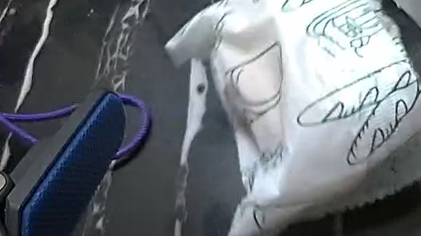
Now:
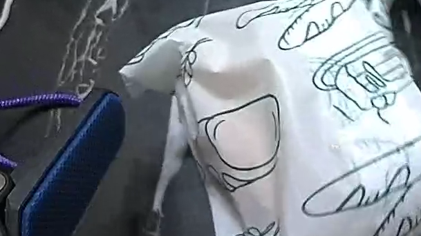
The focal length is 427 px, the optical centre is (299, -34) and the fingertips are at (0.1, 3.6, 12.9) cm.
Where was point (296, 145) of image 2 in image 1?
[293, 78]
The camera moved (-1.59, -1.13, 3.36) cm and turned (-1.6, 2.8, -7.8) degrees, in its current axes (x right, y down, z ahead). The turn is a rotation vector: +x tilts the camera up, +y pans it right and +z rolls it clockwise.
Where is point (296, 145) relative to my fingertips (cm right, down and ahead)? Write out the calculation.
In image 1: (293, 78)
Lens distortion: too large to triangulate
Depth by eye ≈ 7.8 cm
Right of the camera ≈ -0.1 cm
Down from the camera ≈ 3.5 cm
From the fingertips = (right, down, depth) - fingertips = (-0.1, 3.5, 7.8) - (0.1, 3.6, 12.9) = (-0.2, -0.1, -5.1) cm
Is that point where the fingertips would close? maybe
